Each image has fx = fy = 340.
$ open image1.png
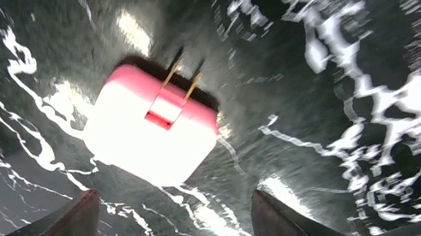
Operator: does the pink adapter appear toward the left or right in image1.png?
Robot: Left
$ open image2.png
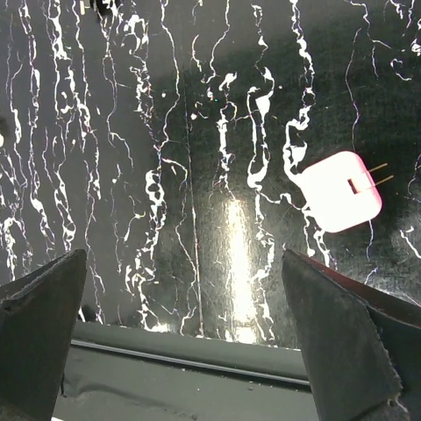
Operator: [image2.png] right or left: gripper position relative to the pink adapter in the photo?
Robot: Left
